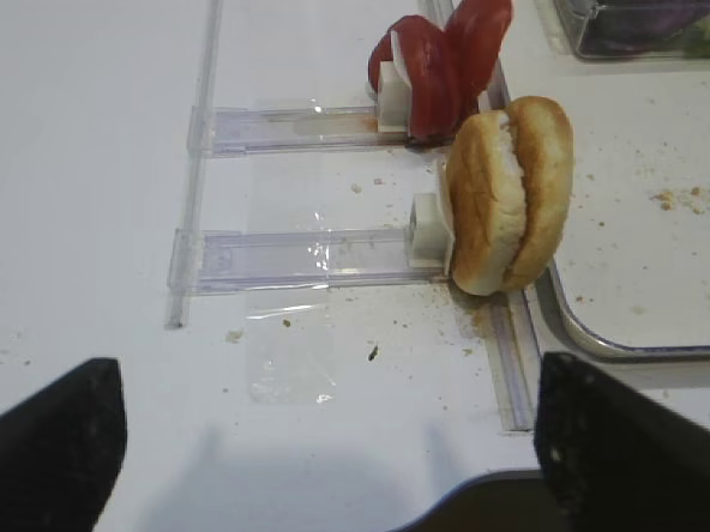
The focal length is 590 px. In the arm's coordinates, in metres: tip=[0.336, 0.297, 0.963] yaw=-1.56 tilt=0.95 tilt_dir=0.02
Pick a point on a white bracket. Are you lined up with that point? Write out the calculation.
White bracket: pixel (428, 231)
Going straight down, the gripper lands at: (330, 526)
Gap right in the picture ≈ 0.050 m
Gap up in the picture ≈ 0.128 m
Picture right, in the arm's axes = (cos(yaw), sin(yaw)) = (cos(-1.56), sin(-1.56)) = (0.011, -1.000)
Picture up, in the arm's axes = (-sin(yaw), cos(yaw)) = (1.000, 0.011)
Move = gap right · picture right + gap up · picture up = 0.050 · (0.011, -1.000) + 0.128 · (1.000, 0.011) = (0.129, -0.049) m
New position = tip + move = (0.336, 0.297) + (0.129, -0.049) = (0.465, 0.248) m
Length of the move = √(0.129² + (-0.049)²) = 0.138 m
Lined up (within 0.02 m)? 0.138 ≥ 0.02, so no
